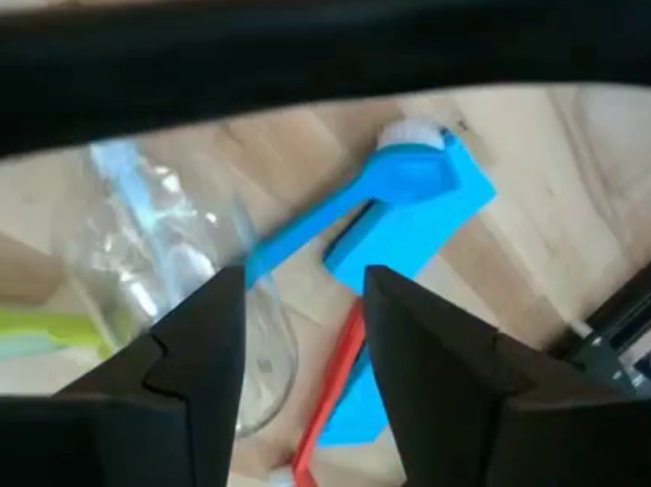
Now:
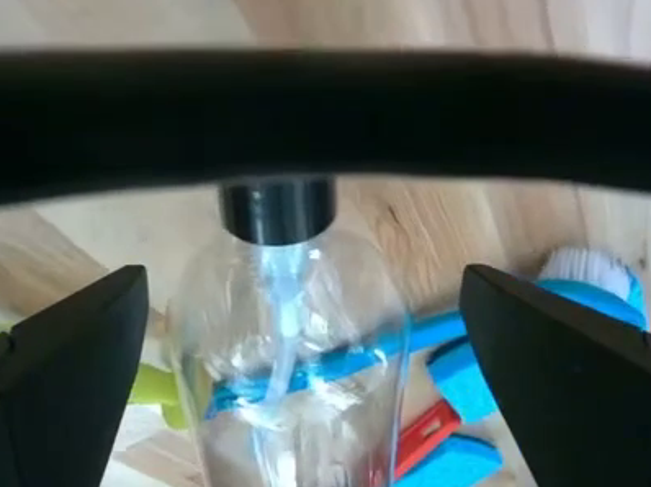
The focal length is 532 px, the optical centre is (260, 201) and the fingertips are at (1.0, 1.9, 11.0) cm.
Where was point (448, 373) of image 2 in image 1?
[344, 255]
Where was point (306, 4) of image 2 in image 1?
out of view
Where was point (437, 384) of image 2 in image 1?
[335, 272]
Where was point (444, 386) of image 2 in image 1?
[340, 270]
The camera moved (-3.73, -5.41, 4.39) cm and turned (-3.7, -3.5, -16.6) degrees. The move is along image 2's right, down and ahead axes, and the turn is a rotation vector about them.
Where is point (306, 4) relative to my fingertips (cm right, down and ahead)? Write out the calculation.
Same point in image 1: out of view, so can't triangulate
Estimated depth ≈ 14.1 cm
Right of the camera = (x − centre x) × depth / focal length = (306 − 260) × 14.1 / 532 = 1.2 cm
Down from the camera = (y − centre y) × depth / focal length = (4 − 201) × 14.1 / 532 = -5.2 cm
From the fingertips = (right, down, depth) − fingertips = (1.2, -5.2, 14.1) − (1.0, 1.9, 11.0) = (0.2, -7.1, 3.1) cm
Is that point where the fingertips would close? no
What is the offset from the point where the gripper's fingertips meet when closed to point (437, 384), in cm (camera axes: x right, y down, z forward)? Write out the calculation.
Same point in image 1: (335, 272)
Lens distortion: small
With the camera's turn undone = (335, 272) rotated by (3.7, 3.5, 16.6) degrees = (349, 261)
Shift in y = 261 − 384 = -123 px
Pixels from centre = 261 − 201 = 60 px
Depth = (focal length × move down − pixels from centre × move ahead) / shift = (532 × (-5.41) − 60 × 4.39) / (-123) = (-2878.12 − 263.4) / (-123) = -3141.52 / (-123) = 25.5 cm
Right of the camera ≈ 8.6 cm
Down from the camera ≈ 8.9 cm
From the fingertips = (right, down, depth) − fingertips = (8.6, 8.9, 25.5) − (1.0, 1.9, 11.0) = (7.6, 7.0, 14.5) cm
Is that point where the fingertips would close? no
